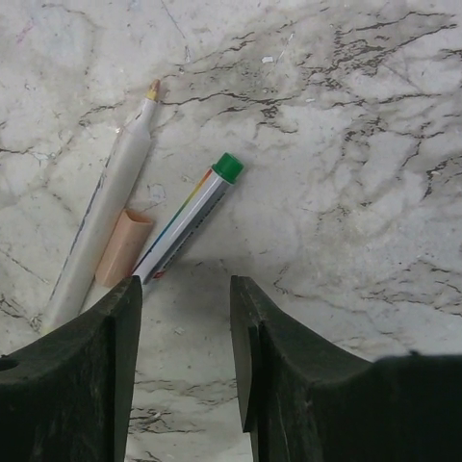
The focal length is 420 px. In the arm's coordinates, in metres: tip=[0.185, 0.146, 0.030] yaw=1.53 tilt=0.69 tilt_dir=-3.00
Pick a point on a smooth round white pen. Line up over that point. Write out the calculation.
Smooth round white pen: at (127, 156)
Where the gripper would land: (196, 269)
Offset right in the image ≈ -0.025 m
Offset up in the image ≈ 0.045 m
Image right, in the arm's axes = (cos(yaw), sin(yaw)) = (cos(1.53), sin(1.53)) = (0.041, 0.999)
Image up, in the arm's axes = (-sin(yaw), cos(yaw)) = (-0.999, 0.041)
Move = offset right × image right + offset up × image up = -0.025 × (0.041, 0.999) + 0.045 × (-0.999, 0.041) = (-0.046, -0.023) m
Target = tip + move = (0.185, 0.146) + (-0.046, -0.023) = (0.139, 0.123) m
Length of the move = √((-0.046)² + (-0.023)²) = 0.051 m
Already lined up (within 0.02 m)? 0.051 ≥ 0.02, so no
